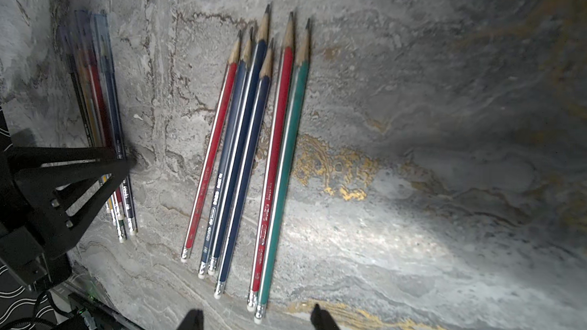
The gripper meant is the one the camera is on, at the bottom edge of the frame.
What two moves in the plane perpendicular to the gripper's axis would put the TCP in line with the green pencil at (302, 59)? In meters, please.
To line the gripper up with the green pencil at (302, 59) in its own frame, it should move 0.019 meters to the right and 0.075 meters up.
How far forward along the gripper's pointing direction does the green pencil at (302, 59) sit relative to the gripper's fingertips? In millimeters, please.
About 86 millimeters.
